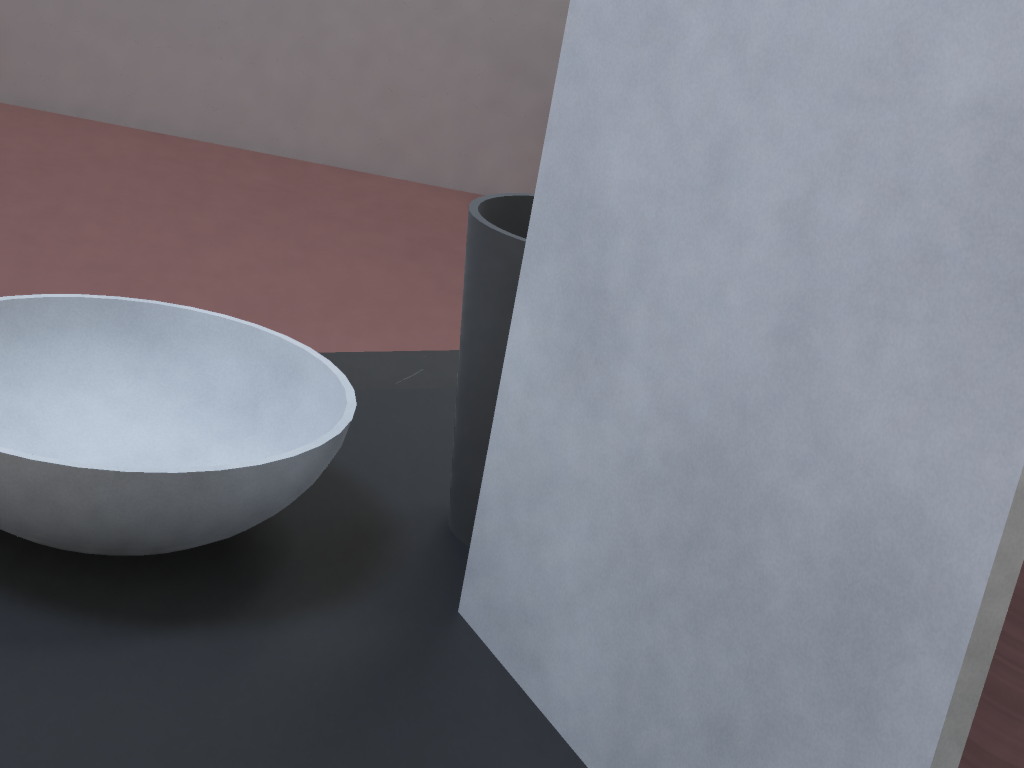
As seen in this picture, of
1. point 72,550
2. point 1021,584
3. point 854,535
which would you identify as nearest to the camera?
point 854,535

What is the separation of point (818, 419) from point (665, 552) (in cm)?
6.7

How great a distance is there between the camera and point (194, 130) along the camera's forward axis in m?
3.904

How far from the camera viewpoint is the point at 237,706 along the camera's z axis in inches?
16.34

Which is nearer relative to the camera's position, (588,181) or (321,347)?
(588,181)

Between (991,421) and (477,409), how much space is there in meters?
0.240

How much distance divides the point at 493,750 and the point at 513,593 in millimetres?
51

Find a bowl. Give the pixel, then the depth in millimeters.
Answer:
(155, 416), 552 millimeters

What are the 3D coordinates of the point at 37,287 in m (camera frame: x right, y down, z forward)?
(-0.805, -0.164, 2.705)

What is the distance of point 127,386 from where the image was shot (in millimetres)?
555

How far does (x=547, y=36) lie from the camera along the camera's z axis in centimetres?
375.8

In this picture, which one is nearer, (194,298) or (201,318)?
(201,318)

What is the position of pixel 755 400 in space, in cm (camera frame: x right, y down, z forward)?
(5.4, 0.4, 35.2)

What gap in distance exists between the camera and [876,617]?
0.317 metres

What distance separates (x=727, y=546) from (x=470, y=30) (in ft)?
11.549

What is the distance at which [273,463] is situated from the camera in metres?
0.451

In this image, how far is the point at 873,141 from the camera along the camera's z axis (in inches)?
12.48

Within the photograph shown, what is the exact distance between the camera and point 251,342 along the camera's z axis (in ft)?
1.817
